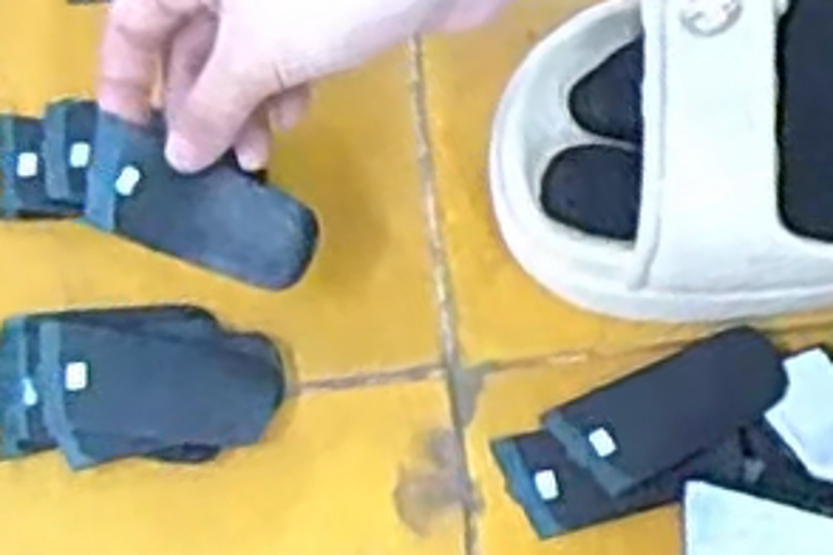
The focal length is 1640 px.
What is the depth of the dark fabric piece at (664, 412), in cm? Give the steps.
Edges: (568, 454), (782, 355)
Actual span ≈ 7.4 cm
Apparent span = sqrt((782 - 568)^2 + (454 - 355)^2) = 236 px
Distance = focal length * actual span / apparent span = 1640 * 7.4 / 236 = 51.4 cm
